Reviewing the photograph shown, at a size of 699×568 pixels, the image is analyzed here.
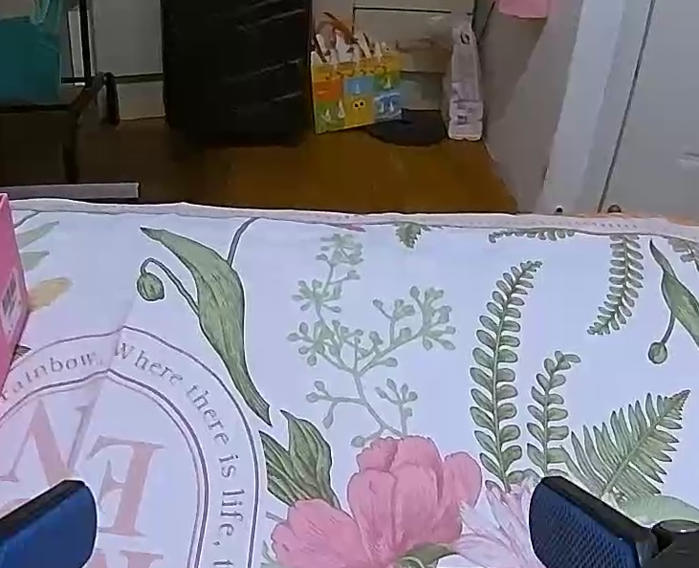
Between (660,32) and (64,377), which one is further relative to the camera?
(660,32)

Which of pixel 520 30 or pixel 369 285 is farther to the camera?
pixel 520 30

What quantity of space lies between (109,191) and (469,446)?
4.062 feet

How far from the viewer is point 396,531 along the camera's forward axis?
0.389 m

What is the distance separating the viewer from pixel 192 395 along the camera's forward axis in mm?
475

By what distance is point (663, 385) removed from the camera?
0.502 metres

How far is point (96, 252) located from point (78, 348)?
13.3 centimetres

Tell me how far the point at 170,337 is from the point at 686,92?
4.301ft

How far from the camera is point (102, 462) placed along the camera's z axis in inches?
16.47

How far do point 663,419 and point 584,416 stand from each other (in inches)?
2.46

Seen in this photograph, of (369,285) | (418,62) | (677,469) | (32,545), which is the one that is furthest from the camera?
(418,62)

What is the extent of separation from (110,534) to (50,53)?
1499 millimetres

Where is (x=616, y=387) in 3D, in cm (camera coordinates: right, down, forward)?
(19.9, 7.5, 49.9)

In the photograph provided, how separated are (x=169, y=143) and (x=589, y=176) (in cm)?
105.2

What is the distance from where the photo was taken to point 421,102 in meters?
2.019

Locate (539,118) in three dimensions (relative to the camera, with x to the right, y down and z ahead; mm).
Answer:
(432, -378, 1546)

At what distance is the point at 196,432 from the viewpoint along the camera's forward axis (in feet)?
1.472

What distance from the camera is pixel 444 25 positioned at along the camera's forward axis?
189.3 centimetres

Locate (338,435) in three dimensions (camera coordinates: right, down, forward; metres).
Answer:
(-0.006, 0.097, 0.450)

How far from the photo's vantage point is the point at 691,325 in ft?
1.860

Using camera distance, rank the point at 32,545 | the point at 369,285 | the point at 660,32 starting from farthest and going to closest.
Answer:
the point at 660,32 → the point at 369,285 → the point at 32,545

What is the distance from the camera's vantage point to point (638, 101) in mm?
1406

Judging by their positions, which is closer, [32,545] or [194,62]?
[32,545]
